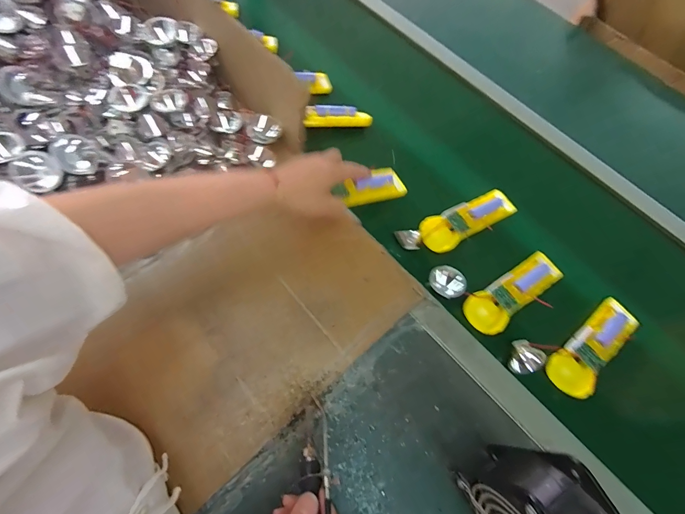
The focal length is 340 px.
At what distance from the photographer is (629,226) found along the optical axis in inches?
19.63

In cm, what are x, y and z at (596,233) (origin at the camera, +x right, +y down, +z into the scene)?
(37.8, -3.5, 50.9)

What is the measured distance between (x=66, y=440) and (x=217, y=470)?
0.15 m

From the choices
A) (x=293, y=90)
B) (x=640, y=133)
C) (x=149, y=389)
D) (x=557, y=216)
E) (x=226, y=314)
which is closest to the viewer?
(x=149, y=389)

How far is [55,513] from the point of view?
19.7 centimetres

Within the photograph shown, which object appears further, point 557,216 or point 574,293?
point 557,216

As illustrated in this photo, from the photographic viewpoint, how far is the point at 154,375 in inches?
14.21

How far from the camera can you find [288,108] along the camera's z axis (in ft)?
1.57

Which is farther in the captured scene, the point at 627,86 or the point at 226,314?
the point at 627,86

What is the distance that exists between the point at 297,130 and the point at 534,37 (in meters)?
0.56

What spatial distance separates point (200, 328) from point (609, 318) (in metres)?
0.51

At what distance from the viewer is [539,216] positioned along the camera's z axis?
55.5 cm

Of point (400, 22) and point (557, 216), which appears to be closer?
point (557, 216)

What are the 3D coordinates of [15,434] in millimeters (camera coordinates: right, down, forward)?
(-172, 93, 180)

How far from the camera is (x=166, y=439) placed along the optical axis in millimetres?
337

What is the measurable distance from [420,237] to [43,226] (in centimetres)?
39.4

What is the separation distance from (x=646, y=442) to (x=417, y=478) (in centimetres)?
30.4

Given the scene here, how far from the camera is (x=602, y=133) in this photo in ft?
2.20

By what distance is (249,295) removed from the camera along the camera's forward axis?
1.381ft

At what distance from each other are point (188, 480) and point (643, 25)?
1173 millimetres

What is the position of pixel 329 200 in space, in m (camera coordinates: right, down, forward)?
(-0.015, -0.067, 0.401)

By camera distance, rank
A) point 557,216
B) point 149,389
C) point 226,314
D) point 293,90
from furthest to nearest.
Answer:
point 557,216 > point 293,90 > point 226,314 > point 149,389

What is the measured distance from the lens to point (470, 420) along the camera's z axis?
39.0 centimetres
